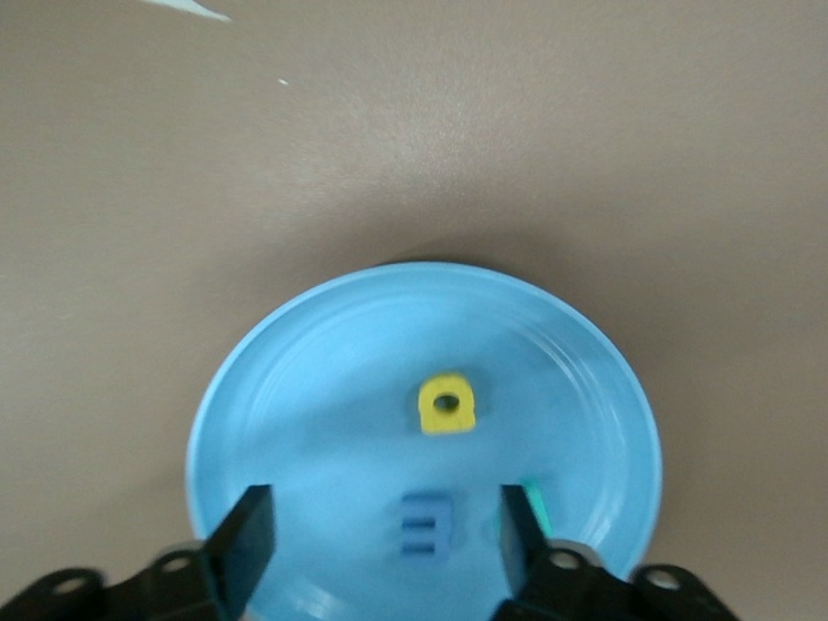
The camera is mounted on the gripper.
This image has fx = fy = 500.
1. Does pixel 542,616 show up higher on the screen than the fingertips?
No.
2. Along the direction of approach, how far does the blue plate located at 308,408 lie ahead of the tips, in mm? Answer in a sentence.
Moving straight along its axis, the tool tip reaches the level of the blue plate located at 308,408 after 56mm.
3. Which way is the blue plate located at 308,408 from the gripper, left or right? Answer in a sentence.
With the gripper as reference, the blue plate located at 308,408 sits to the left.
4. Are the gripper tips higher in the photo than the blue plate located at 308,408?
No.
